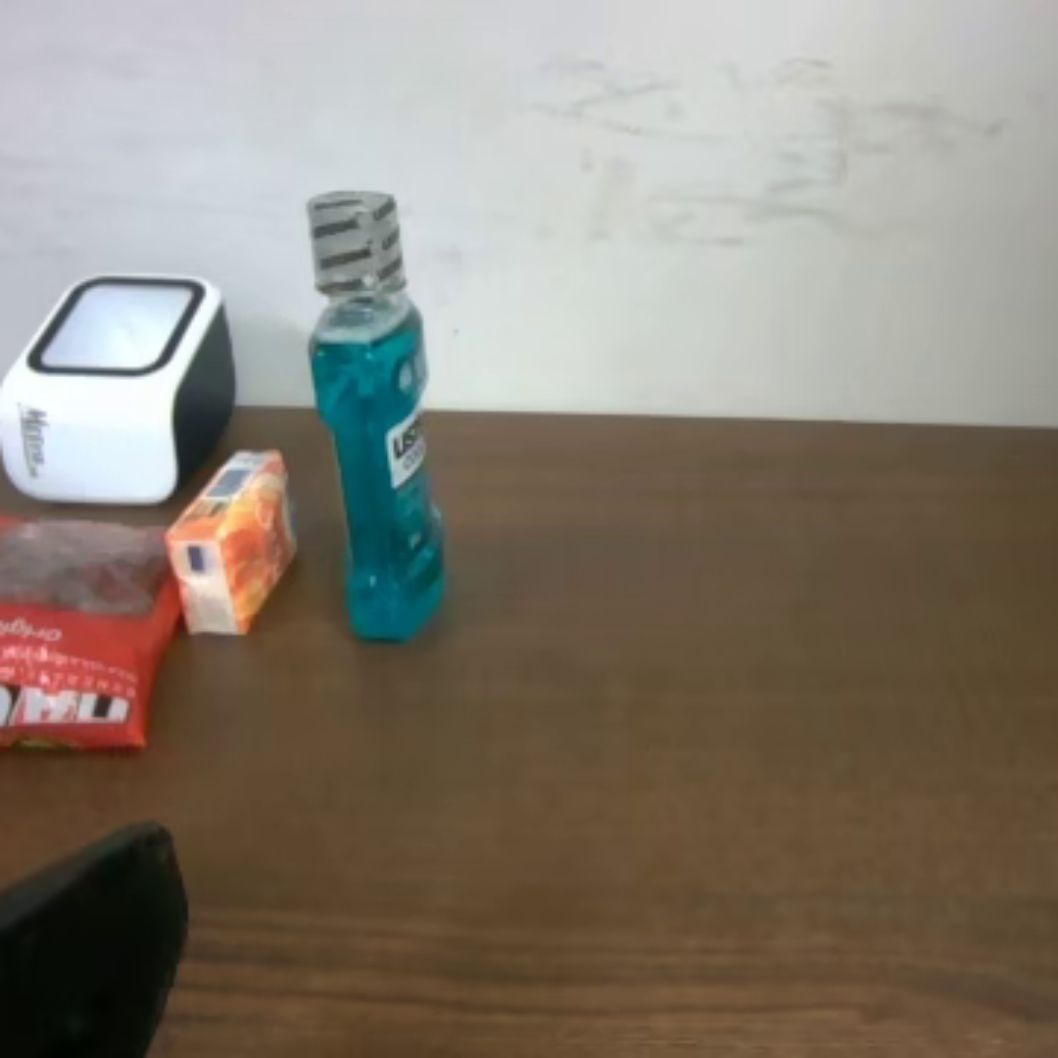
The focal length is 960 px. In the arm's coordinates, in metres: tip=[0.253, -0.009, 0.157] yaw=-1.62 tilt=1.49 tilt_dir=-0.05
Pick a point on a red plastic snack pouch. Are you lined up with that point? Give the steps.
Red plastic snack pouch: at (51, 598)
Spot straight below the gripper: below the picture
Gap right in the picture ≈ -0.225 m
Gap up in the picture ≈ 0.239 m
Picture right, in the arm's axes = (cos(yaw), sin(yaw)) = (cos(-1.62), sin(-1.62)) = (-0.049, -0.999)
Picture up, in the arm's axes = (-sin(yaw), cos(yaw)) = (0.999, -0.049)
Move = gap right · picture right + gap up · picture up = -0.225 · (-0.049, -0.999) + 0.239 · (0.999, -0.049) = (0.250, 0.213) m
New position = tip + move = (0.253, -0.009) + (0.250, 0.213) = (0.503, 0.204) m
Distance to move = √(0.250² + 0.213²) = 0.328 m
Lined up (within 0.02 m)? 0.328 ≥ 0.02, so no
